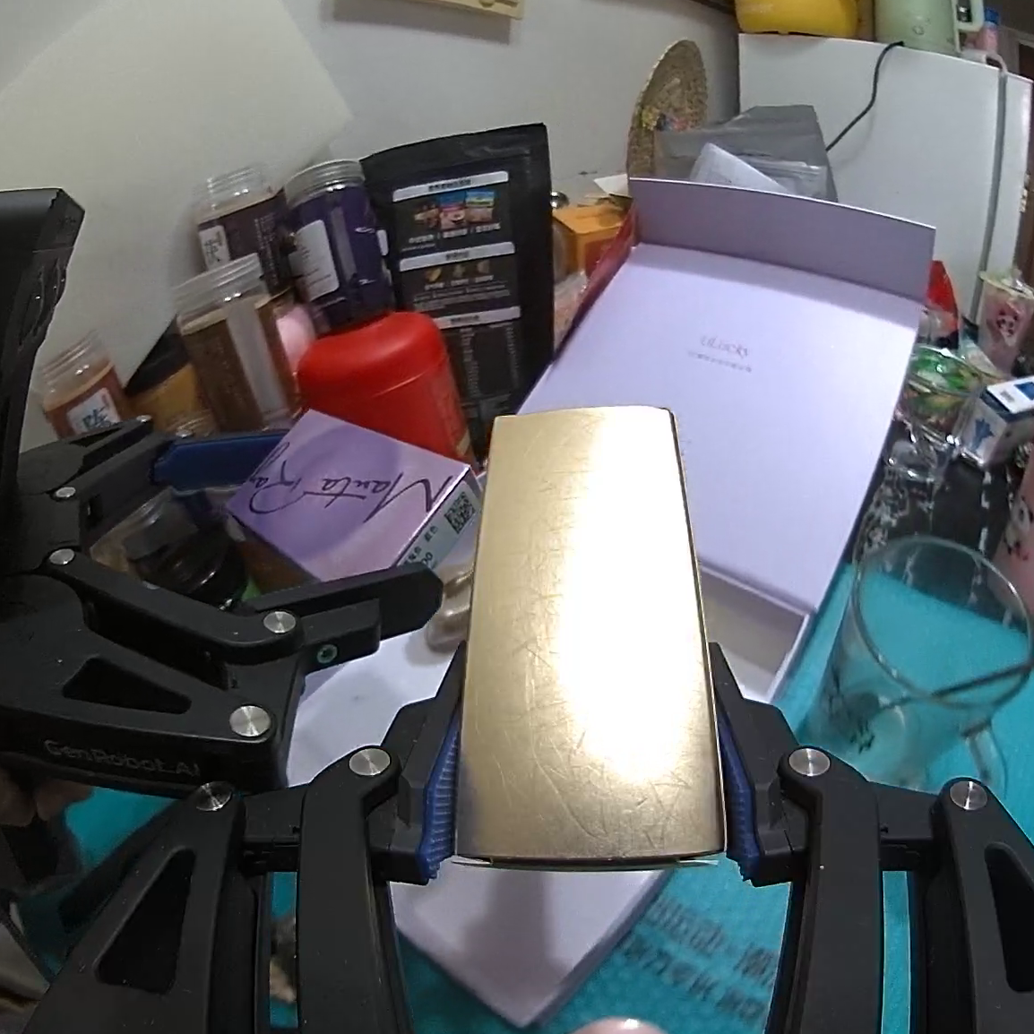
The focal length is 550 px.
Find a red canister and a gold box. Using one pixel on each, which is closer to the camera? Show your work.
Red canister: pixel (379, 375), depth ≈ 29.9 cm
Gold box: pixel (589, 760), depth ≈ 8.8 cm
Comparison: 8.8 < 29.9
Closer to the camera: gold box
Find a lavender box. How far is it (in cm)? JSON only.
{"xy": [349, 501], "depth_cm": 15.0}
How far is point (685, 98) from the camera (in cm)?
53.8
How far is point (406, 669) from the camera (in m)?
0.30
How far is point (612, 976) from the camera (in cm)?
17.1
